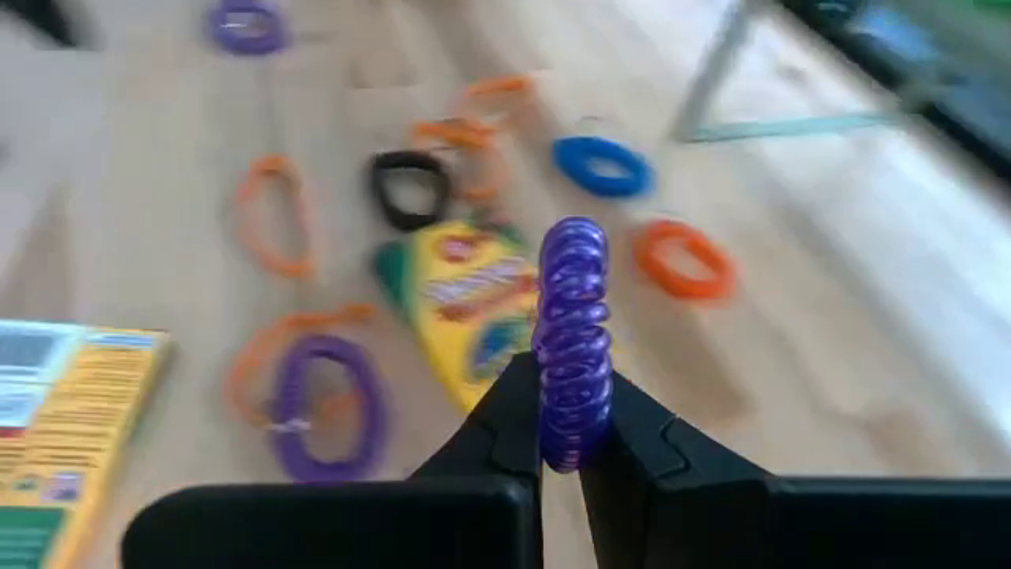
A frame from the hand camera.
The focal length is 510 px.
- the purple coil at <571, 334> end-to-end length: 1.5 inches
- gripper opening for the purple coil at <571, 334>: 0.5 inches
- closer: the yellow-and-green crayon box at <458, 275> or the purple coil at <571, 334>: the purple coil
